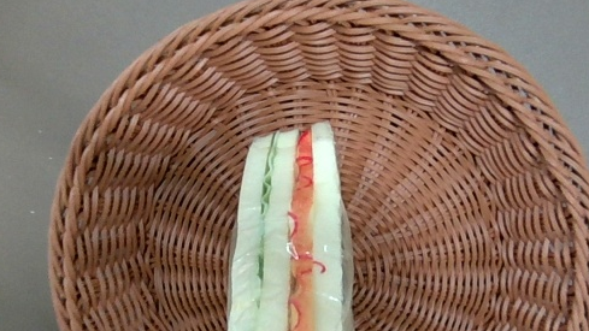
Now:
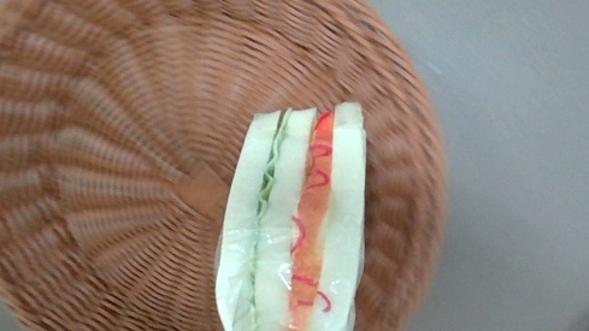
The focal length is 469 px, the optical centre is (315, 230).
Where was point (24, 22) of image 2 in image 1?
[169, 73]
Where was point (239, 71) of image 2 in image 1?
[376, 147]
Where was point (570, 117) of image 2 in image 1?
out of view
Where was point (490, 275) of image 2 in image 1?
out of view
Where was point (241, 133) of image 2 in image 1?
[367, 211]
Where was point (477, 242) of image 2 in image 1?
out of view
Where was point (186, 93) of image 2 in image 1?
hidden
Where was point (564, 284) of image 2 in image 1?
out of view
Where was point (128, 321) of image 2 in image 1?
out of view
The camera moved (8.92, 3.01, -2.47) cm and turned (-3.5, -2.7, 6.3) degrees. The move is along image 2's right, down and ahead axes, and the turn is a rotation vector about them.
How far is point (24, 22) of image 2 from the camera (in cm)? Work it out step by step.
Match in image 1: (169, 73)
Lens distortion: small
Corrected for the turn = (169, 73) rotated by (3.5, 2.7, -6.3) degrees = (172, 59)
Parallax in x = 172 - 24 = 148 px
Pixels from centre = 172 - 315 = -143 px
Depth = (focal length * move right - pixels from centre * move ahead) / parallax = (469 * 8.92 - (-143) * (-2.47)) / 148 = (4183.48 - 353.21) / 148 = 3830.27 / 148 = 25.9 cm
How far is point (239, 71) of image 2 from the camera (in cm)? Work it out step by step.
Match in image 1: (376, 147)
Lens distortion: small
Corrected for the turn = (376, 147) rotated by (3.5, 2.7, -6.3) degrees = (388, 109)
Parallax in x = 388 - 239 = 149 px
Pixels from centre = 388 - 315 = 73 px
Depth = (focal length * move right - pixels from centre * move ahead) / parallax = (469 * 8.92 - 73 * (-2.47)) / 149 = (4183.48 - (-180.31)) / 149 = 4363.79 / 149 = 29.3 cm
